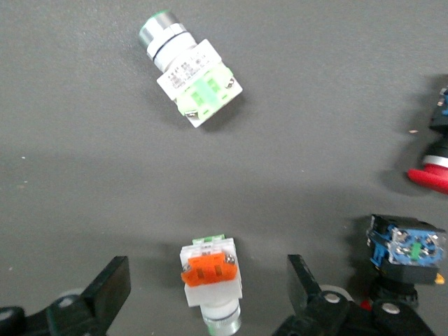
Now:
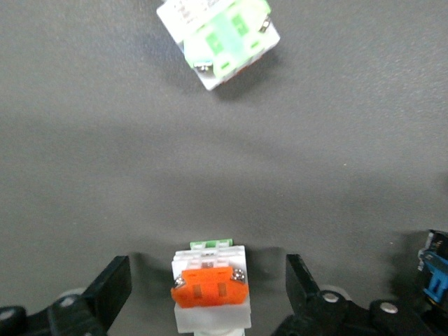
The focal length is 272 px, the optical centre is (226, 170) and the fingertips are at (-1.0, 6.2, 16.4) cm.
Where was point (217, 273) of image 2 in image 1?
[213, 258]
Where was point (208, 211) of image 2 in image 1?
[205, 215]
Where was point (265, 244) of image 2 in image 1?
[249, 236]
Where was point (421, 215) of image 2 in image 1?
[365, 204]
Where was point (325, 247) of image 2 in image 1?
[295, 234]
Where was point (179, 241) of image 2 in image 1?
[184, 238]
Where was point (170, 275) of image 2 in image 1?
[179, 263]
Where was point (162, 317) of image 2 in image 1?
[175, 295]
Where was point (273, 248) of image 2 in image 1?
[255, 238]
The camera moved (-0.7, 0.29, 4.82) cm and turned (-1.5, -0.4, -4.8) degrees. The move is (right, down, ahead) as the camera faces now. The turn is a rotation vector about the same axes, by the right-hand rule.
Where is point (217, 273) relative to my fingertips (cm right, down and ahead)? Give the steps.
In image 1: (213, 258)
Lens distortion: small
With the camera's turn undone = (213, 258) rotated by (1.5, 0.4, 4.8) degrees = (208, 249)
Disparity in y = 249 - 273 = -24 px
Pixels from centre = 249 - 170 = 79 px
Depth = (focal length * move down - pixels from centre * move ahead) / disparity = (272 * 0.29 - 79 * 4.82) / (-24) = (78.88 - 380.78) / (-24) = -301.9 / (-24) = 12.6 cm
Right of the camera = (x - centre x) * depth / focal length = (217 - 226) * 12.6 / 272 = -0.4 cm
Down from the camera = (y - centre y) * depth / focal length = (273 - 170) * 12.6 / 272 = 4.8 cm
From the fingertips = (right, down, depth) - fingertips = (-0.4, 4.8, 12.6) - (-1.0, 6.2, 16.4) = (0.6, -1.4, -3.8) cm
Would closing now pinch that exact spot? maybe
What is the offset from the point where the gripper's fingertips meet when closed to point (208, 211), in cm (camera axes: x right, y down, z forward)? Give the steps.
In image 1: (205, 215)
Lens distortion: small
With the camera's turn undone = (205, 215) rotated by (1.5, 0.4, 4.8) degrees = (204, 206)
Disparity in y = 206 - 211 = -5 px, too small to triangulate
Estimated depth ~ 14.8 cm
Right of the camera = (x - centre x) * depth / focal length = (208 - 226) * 14.8 / 272 = -1.0 cm
Down from the camera = (y - centre y) * depth / focal length = (211 - 170) * 14.8 / 272 = 2.2 cm
From the fingertips = (right, down, depth) - fingertips = (-1.0, 2.2, 14.8) - (-1.0, 6.2, 16.4) = (0.0, -4.0, -1.6) cm
Would closing now pinch that exact spot? no
